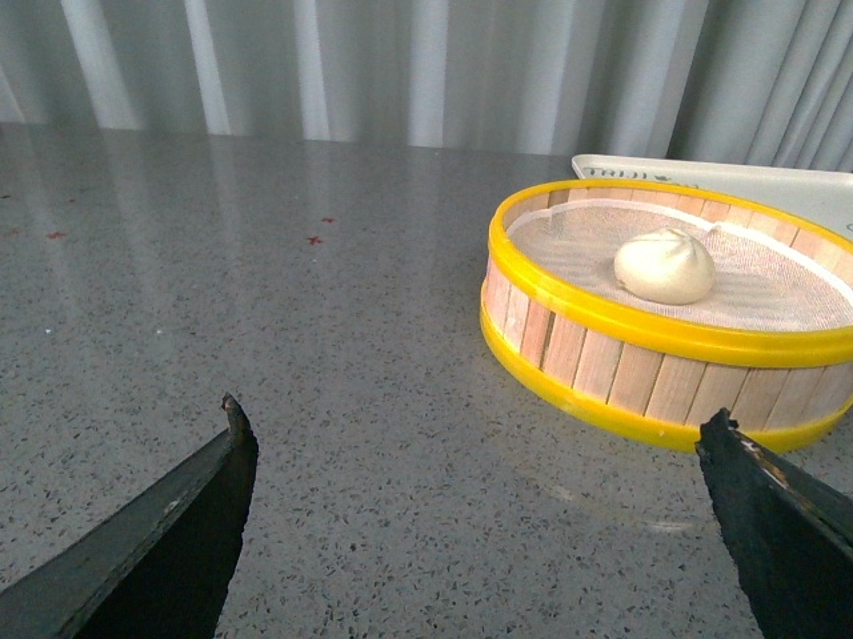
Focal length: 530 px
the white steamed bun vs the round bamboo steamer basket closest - the round bamboo steamer basket
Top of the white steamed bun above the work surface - 6 centimetres
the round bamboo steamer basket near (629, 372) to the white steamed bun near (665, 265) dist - 10 centimetres
